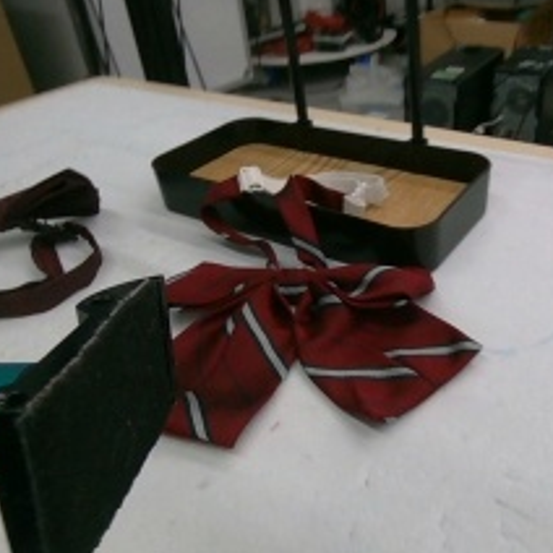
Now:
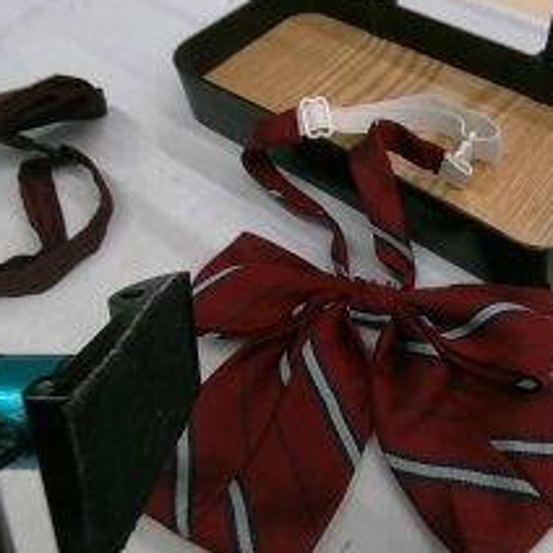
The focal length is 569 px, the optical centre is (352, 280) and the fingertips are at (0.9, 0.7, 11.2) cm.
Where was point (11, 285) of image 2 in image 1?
[21, 307]
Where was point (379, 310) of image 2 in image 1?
[298, 283]
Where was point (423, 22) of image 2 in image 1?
[331, 134]
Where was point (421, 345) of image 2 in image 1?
[329, 298]
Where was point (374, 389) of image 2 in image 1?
[296, 331]
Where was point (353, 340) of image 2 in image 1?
[280, 304]
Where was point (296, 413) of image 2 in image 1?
[238, 350]
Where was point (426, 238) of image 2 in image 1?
[339, 256]
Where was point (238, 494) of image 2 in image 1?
[193, 397]
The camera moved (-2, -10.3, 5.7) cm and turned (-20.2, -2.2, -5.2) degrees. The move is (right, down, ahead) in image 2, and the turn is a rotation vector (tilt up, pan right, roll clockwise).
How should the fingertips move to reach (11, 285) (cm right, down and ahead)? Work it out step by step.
Match in image 1: (21, 307)
Lens distortion: small
With the camera's turn undone = (21, 307) rotated by (20.2, 2.2, 5.2) degrees = (40, 72)
Shift in y = 72 - 285 = -213 px
Pixels from centre = 72 - 280 = -208 px
Depth = (focal length · move down - pixels from centre · move ahead) / shift = (569 · (-10.3) - (-208) · 5.7) / (-213) = (-5860.7 - (-1185.6)) / (-213) = -4675.1 / (-213) = 21.9 cm
Right of the camera = (x - centre x) · depth / focal length = (11 - 352) · 21.9 / 569 = -13.1 cm
Down from the camera = (y - centre y) · depth / focal length = (285 - 280) · 21.9 / 569 = 0.2 cm
Offset = (right, down, depth) - fingertips = (-13.1, 0.2, 21.9) - (0.9, 0.7, 11.2) = (-14.0, -0.5, 10.7) cm
If I closed now, would that point be between the fingertips? no
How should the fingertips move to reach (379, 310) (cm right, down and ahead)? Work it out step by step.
Match in image 1: (298, 283)
Lens distortion: small
With the camera's turn undone = (298, 283) rotated by (20.2, 2.2, 5.2) degrees = (327, 70)
Shift in y = 70 - 310 = -240 px
Pixels from centre = 70 - 280 = -210 px
Depth = (focal length · move down - pixels from centre · move ahead) / shift = (569 · (-10.3) - (-210) · 5.7) / (-240) = (-5860.7 - (-1197)) / (-240) = -4663.7 / (-240) = 19.4 cm
Right of the camera = (x - centre x) · depth / focal length = (379 - 352) · 19.4 / 569 = 0.9 cm
Down from the camera = (y - centre y) · depth / focal length = (310 - 280) · 19.4 / 569 = 1.0 cm
Offset = (right, down, depth) - fingertips = (0.9, 1.0, 19.4) - (0.9, 0.7, 11.2) = (0.0, 0.3, 8.2) cm
If I closed now, would that point be between the fingertips? no
